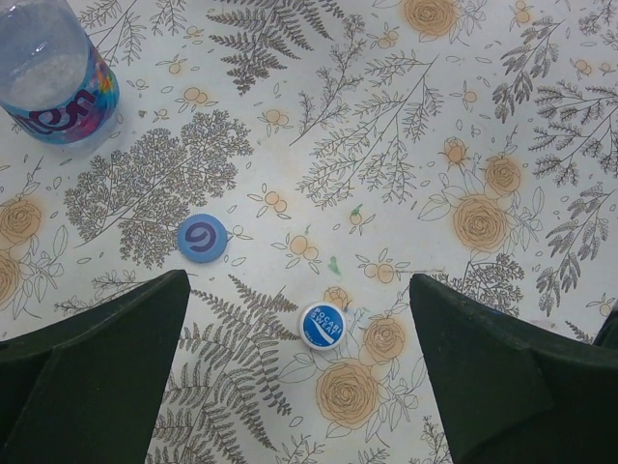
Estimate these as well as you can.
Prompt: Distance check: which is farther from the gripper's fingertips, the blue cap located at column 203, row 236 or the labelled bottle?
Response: The labelled bottle.

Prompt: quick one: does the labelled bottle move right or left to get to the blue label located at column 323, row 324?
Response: Right.

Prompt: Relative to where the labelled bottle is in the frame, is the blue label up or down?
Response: Down.

